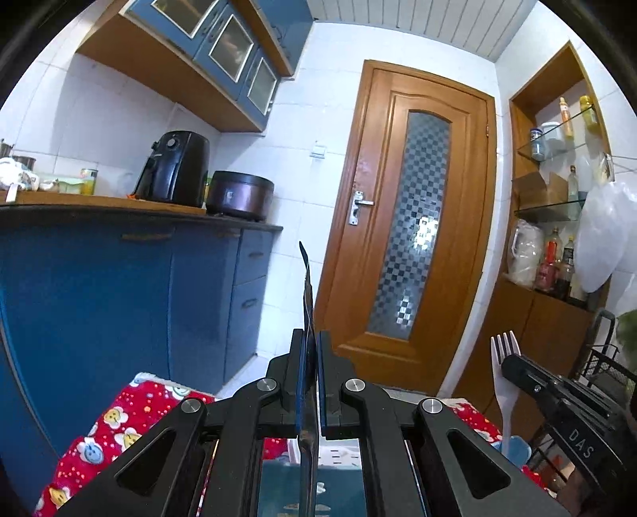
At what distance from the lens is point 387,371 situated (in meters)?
1.30

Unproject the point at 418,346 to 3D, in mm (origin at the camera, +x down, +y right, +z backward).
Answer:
(420, 591, -1253)

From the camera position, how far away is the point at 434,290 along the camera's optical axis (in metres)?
1.20

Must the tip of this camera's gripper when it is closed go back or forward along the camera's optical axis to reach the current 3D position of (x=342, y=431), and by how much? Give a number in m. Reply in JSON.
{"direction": "back", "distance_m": 0.063}

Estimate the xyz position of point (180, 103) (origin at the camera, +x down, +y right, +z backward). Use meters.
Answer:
(-0.819, -0.648, -0.854)

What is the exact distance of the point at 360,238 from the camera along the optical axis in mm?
1242

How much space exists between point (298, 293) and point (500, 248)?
115.6 centimetres

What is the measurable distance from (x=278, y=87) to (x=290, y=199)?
2.503ft

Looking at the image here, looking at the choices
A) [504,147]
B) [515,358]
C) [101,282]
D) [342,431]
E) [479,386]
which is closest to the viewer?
[342,431]

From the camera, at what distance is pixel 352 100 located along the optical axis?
3.746 ft

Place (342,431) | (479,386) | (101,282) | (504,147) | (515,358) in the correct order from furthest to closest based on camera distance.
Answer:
(504,147), (479,386), (101,282), (515,358), (342,431)

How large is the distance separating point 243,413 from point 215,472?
0.02 meters

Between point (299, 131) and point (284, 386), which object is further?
point (299, 131)

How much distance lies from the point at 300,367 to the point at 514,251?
125.0 cm

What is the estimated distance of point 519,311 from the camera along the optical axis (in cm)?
75.7

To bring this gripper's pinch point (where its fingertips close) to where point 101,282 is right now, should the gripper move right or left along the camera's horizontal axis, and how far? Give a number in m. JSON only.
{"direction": "left", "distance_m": 0.410}

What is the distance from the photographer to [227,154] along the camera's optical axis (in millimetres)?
1306

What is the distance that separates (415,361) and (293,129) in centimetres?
149.8

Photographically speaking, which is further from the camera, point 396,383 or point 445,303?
point 396,383

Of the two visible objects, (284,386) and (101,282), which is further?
(101,282)

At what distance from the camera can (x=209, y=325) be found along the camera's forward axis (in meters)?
0.83

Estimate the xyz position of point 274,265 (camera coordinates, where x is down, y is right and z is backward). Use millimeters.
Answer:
(-36, -213, -1345)

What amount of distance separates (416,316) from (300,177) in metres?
0.98

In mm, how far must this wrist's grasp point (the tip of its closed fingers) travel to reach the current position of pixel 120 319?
508

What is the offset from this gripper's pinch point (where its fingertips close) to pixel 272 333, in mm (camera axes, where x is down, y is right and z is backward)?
(327, -241, -1276)

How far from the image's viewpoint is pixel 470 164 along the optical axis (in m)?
1.07

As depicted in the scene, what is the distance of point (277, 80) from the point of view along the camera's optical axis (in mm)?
1140
